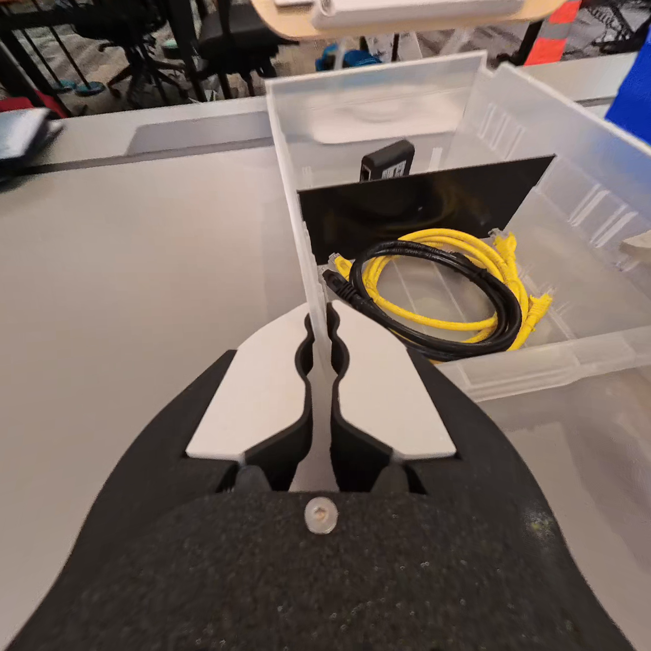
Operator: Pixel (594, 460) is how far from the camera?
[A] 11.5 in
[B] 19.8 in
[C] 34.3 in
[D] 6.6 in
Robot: D
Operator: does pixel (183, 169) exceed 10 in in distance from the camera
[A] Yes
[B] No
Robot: A
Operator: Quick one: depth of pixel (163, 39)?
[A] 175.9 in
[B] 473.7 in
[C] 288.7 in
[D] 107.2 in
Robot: D
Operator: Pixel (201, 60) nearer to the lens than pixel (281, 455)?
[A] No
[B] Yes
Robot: A
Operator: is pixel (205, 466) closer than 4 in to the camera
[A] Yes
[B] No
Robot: A
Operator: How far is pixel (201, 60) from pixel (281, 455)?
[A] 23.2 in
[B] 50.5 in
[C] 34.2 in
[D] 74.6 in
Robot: D
